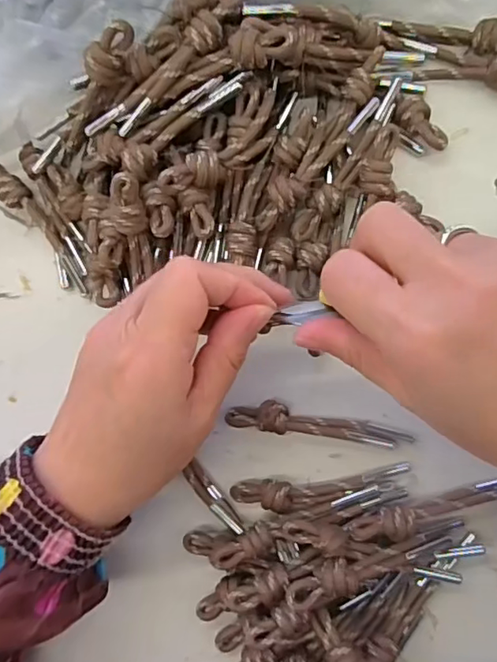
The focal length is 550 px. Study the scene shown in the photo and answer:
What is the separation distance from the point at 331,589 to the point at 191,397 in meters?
0.103

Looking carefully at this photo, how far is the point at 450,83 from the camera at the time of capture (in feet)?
0.974

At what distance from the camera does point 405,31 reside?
30.4 centimetres

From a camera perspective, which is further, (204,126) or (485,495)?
(204,126)

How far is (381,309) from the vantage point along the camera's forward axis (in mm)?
179

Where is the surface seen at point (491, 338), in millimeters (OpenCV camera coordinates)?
(76, 3, 165)

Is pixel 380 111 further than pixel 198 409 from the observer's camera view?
Yes

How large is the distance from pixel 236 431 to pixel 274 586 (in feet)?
0.271

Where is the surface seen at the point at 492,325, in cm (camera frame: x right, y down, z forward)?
(7.7, -0.1, 16.5)

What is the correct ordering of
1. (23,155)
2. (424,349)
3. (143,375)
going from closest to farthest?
(424,349) → (143,375) → (23,155)

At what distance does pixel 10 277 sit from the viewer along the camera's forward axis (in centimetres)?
33.6

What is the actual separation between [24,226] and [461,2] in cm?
26.5

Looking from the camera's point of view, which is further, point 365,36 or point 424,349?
point 365,36

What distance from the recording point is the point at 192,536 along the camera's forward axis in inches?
10.69

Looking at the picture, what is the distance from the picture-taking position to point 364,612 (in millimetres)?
248

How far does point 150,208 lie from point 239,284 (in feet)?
0.283

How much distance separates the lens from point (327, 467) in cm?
27.4

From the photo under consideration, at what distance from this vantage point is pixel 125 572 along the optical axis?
0.973 ft

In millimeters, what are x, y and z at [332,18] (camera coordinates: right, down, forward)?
(44, -153, 288)

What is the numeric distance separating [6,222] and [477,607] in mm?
328

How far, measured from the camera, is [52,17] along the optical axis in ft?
0.921

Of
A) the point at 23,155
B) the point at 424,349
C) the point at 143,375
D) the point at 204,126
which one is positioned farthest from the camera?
the point at 23,155

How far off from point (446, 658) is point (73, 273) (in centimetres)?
27.7
